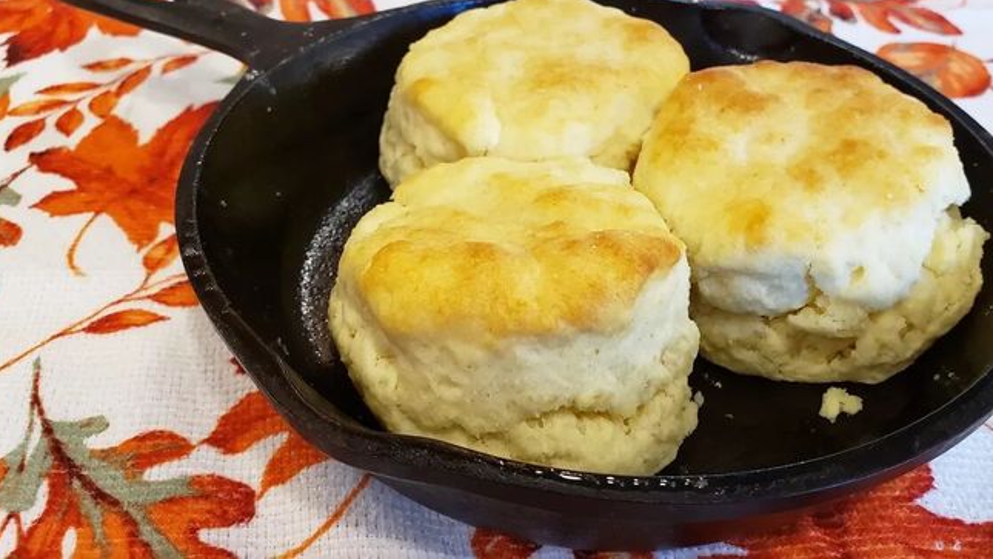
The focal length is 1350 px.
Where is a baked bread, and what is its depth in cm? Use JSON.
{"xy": [521, 314], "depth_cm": 25.6}
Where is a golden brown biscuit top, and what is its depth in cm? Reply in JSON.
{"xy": [508, 250], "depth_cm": 27.1}
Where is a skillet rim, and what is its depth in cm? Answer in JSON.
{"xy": [625, 487], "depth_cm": 23.9}
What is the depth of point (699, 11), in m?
0.38
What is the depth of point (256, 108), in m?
0.34
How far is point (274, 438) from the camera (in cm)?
30.4
